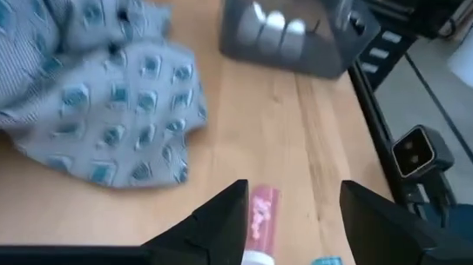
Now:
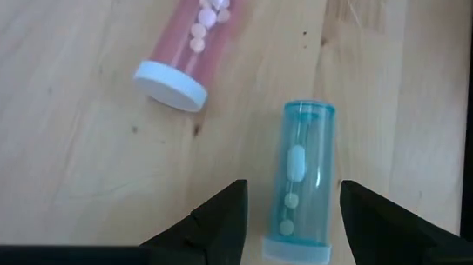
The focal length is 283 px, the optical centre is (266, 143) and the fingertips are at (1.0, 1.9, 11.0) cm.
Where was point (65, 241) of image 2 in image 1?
out of view
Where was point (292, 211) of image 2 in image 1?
out of view
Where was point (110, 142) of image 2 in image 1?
out of view
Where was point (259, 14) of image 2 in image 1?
[282, 211]
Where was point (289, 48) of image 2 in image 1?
[302, 226]
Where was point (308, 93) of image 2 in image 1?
[321, 252]
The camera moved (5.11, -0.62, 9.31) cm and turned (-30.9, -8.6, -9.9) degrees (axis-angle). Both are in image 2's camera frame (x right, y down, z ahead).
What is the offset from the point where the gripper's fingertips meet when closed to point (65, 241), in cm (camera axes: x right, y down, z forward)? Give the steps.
Same point in image 1: out of view, so can't triangulate
Depth by eye ≈ 10.5 cm
Right of the camera ≈ -7.6 cm
Down from the camera ≈ 3.7 cm
From the fingertips = (right, down, depth) − fingertips = (-7.6, 3.7, 10.5) − (1.0, 1.9, 11.0) = (-8.6, 1.8, -0.5) cm
Between the fingers? no
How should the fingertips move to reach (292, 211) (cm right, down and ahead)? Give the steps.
Same point in image 1: out of view, so can't triangulate
Depth by eye ≈ 11.2 cm
Right of the camera = (x − centre x) × depth ÷ focal length = (292 − 266) × 11.2 ÷ 283 = 1.0 cm
Down from the camera = (y − centre y) × depth ÷ focal length = (211 − 143) × 11.2 ÷ 283 = 2.7 cm
From the fingertips = (right, down, depth) − fingertips = (1.0, 2.7, 11.2) − (1.0, 1.9, 11.0) = (0.0, 0.8, 0.2) cm
Between the fingers? yes
